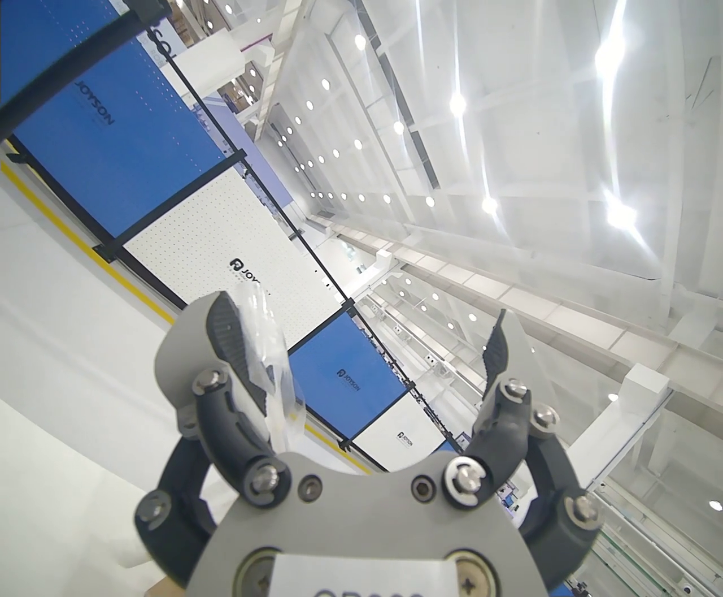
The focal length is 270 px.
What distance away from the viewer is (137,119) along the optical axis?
5.200 ft

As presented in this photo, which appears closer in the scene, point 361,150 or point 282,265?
point 282,265

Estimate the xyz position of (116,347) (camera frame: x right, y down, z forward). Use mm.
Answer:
(-1319, 258, 1337)

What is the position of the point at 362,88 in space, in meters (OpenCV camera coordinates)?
(-0.304, -7.880, 9.870)

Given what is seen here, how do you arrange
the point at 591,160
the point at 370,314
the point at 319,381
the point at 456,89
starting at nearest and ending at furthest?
the point at 319,381, the point at 591,160, the point at 456,89, the point at 370,314

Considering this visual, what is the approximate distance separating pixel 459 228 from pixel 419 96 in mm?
4771

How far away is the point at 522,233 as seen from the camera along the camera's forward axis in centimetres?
855.1

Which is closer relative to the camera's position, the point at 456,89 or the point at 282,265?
the point at 282,265

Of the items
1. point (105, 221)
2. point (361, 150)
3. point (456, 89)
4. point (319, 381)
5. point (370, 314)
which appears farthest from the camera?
point (370, 314)

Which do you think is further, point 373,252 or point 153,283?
point 373,252

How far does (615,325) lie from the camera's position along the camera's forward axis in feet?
22.574

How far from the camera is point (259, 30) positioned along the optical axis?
27.053 ft

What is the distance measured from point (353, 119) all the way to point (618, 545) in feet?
59.779

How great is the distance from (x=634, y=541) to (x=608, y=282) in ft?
27.461

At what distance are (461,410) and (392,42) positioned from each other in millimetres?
13293

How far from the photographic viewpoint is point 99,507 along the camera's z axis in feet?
1.125

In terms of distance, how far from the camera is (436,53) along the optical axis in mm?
7109

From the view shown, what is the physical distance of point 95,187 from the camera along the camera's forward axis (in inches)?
63.74

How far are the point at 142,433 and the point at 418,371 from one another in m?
12.157

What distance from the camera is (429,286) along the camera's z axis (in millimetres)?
13623

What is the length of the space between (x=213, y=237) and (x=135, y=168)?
0.616m

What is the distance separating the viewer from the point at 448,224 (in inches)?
434.10

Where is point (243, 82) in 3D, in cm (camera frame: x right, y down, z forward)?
(-588.8, -1002.5, 1198.2)
